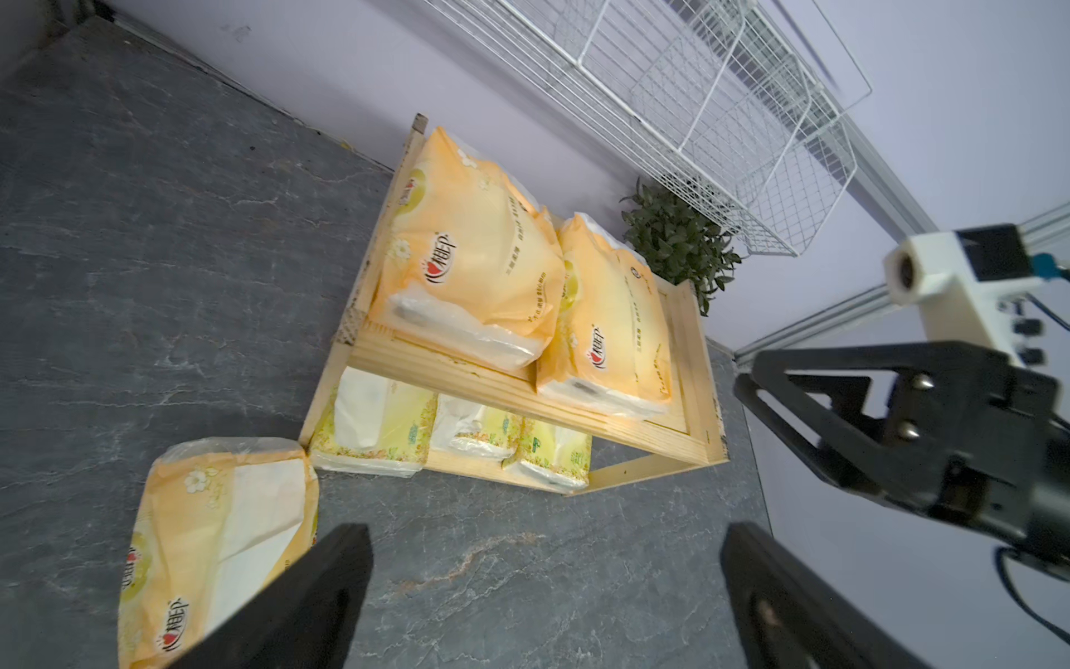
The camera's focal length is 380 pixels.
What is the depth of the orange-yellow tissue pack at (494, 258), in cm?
22.0
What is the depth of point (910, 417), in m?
0.16
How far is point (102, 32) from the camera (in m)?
0.40
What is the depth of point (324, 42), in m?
0.44
